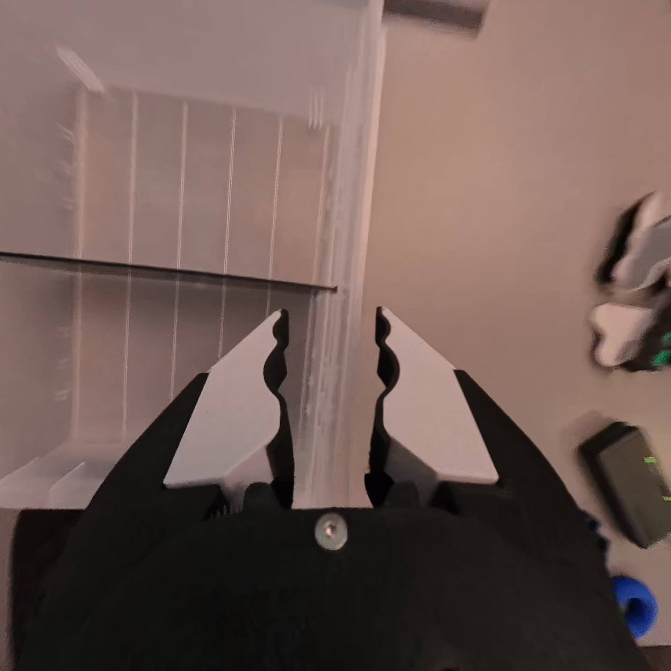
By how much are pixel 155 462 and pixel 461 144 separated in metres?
0.290

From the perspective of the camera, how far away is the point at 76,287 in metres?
0.212

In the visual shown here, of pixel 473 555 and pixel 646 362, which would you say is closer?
pixel 473 555

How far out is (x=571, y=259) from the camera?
0.860ft

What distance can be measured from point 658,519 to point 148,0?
649 mm

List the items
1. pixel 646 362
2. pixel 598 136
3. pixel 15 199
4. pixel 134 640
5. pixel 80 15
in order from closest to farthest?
pixel 134 640 < pixel 15 199 < pixel 80 15 < pixel 598 136 < pixel 646 362

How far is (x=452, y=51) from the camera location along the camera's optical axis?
22.4 centimetres

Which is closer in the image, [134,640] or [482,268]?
[134,640]

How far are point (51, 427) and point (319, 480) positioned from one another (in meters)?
0.201

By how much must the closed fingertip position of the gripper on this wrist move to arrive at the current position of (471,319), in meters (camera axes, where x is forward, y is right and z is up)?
(0.095, 0.122, 0.002)

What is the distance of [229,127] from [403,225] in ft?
0.502

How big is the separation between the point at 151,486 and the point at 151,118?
25.9 centimetres

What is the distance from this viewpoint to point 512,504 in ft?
0.191

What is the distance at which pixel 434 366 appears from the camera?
0.316 feet

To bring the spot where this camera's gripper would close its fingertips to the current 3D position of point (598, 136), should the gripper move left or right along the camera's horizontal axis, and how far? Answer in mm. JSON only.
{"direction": "right", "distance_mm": 236}

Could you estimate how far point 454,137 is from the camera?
231 mm

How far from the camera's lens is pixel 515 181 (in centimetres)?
24.0

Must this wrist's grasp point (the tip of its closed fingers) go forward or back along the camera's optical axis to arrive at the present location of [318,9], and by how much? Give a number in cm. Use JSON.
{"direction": "forward", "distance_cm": 5.7}

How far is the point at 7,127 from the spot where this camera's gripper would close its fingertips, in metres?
0.235

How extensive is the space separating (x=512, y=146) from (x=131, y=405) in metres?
0.378

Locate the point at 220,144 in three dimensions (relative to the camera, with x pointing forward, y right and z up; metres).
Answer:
(0.213, -0.087, 0.145)

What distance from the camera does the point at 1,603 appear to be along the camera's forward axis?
0.223m

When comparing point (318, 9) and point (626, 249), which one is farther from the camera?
point (626, 249)

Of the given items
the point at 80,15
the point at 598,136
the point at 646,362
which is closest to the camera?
the point at 80,15

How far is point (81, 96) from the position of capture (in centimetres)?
20.1

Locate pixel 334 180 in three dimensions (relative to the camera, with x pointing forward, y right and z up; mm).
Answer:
(225, 0, 123)

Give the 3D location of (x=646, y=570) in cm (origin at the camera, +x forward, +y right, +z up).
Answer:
(32.9, 36.3, -27.5)
